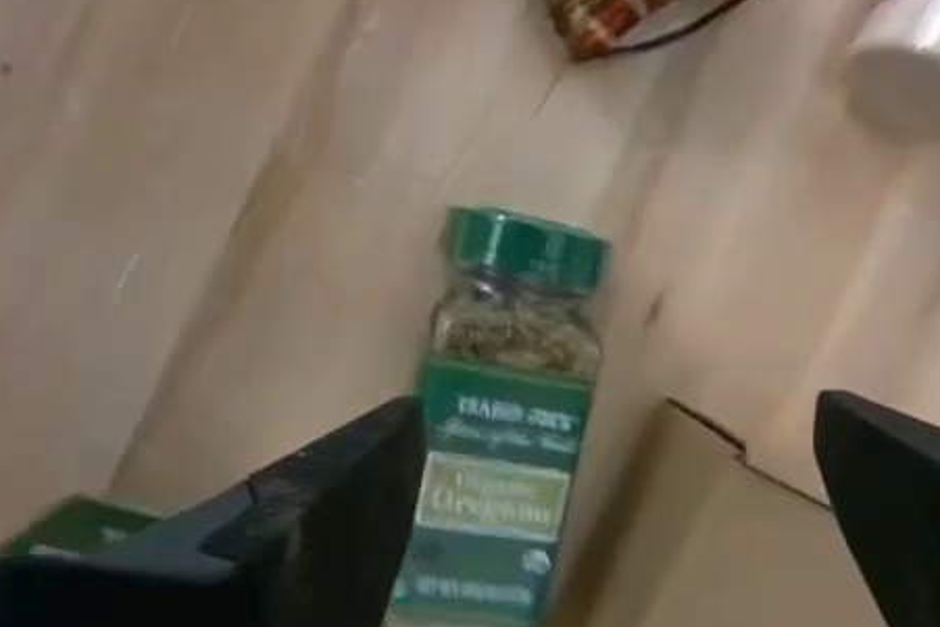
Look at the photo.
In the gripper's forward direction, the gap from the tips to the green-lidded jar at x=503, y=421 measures 0.05 metres.
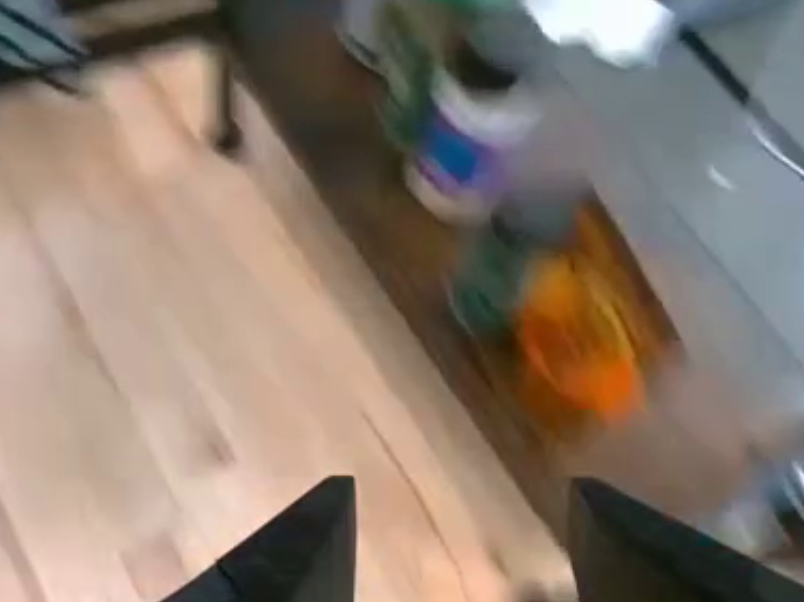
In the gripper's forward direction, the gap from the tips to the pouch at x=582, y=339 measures 0.22 metres.
